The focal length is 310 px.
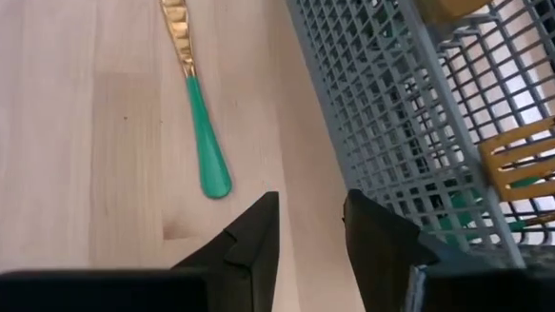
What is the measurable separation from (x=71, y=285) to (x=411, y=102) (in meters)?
0.187

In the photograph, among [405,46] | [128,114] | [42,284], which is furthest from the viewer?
[128,114]

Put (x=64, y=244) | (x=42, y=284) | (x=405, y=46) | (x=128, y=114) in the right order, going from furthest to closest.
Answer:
(x=128, y=114), (x=64, y=244), (x=405, y=46), (x=42, y=284)

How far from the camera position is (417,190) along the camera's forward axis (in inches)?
7.72

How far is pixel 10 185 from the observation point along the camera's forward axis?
0.203m

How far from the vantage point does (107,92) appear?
23.6cm

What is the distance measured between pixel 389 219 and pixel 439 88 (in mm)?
105

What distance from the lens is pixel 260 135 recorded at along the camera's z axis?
0.264 meters

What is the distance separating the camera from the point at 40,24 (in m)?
0.235

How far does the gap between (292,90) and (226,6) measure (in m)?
0.100

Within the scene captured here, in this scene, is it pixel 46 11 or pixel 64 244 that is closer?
pixel 64 244

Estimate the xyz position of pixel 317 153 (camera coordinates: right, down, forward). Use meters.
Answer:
(0.036, -0.002, 0.275)

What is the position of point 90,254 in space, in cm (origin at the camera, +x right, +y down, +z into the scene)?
(-12.4, 6.5, 20.6)

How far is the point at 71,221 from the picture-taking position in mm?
208

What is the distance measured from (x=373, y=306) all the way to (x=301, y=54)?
0.257 meters

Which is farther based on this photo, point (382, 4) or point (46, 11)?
point (46, 11)

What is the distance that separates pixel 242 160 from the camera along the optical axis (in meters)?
0.253

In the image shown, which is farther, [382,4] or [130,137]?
[130,137]

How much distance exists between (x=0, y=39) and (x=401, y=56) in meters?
0.276

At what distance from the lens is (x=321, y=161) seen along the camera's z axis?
0.899ft

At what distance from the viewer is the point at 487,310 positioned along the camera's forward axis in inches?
1.65

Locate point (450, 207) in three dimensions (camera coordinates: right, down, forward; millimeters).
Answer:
(97, 29, 172)

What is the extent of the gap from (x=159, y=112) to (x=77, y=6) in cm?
10.8
